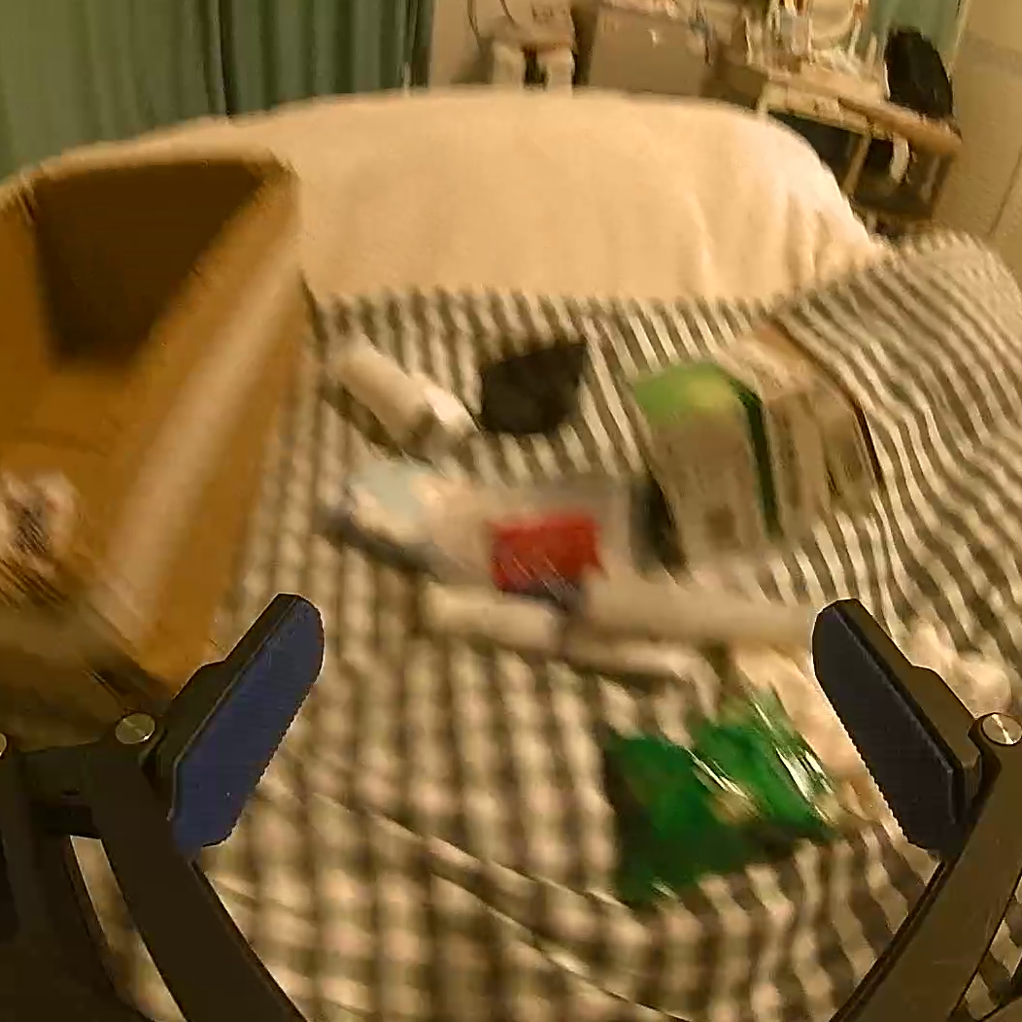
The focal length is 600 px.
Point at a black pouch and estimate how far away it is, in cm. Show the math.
Pixel: (532, 385)
Edges: (480, 394), (579, 385)
Size in pixels = sqrt((579 - 480)**2 + (394 - 385)**2) = 99 px
Real size ~ 6.0 cm
Depth = focal length * real size / size in pixels = 600 * 6.0 / 99 = 36.4 cm
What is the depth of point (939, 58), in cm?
186.5
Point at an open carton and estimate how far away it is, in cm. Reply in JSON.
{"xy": [134, 448], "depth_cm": 15.3}
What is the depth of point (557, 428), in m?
0.37
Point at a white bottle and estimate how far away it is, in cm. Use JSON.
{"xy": [396, 390], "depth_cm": 33.2}
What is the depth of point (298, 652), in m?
0.09
